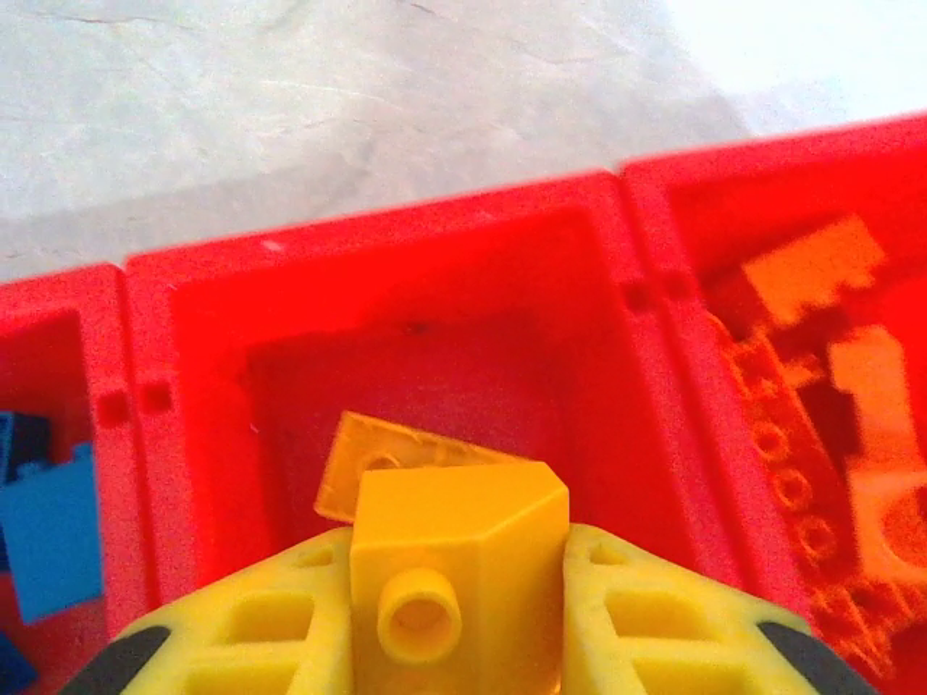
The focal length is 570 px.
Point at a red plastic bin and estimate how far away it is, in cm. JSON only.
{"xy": [487, 319], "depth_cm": 20.5}
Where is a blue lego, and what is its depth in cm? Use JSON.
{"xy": [49, 521], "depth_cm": 15.9}
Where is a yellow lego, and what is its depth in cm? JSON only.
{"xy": [458, 546], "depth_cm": 6.9}
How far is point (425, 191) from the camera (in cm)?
22.3
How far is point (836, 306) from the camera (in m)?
0.205
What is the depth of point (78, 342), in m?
0.141
